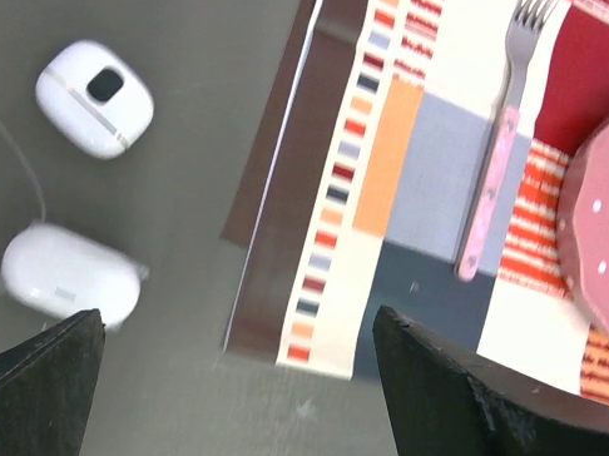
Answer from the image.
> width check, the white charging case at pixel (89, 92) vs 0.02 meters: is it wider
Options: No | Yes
Yes
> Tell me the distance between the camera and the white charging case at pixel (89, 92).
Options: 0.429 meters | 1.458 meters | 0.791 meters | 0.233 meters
0.233 meters
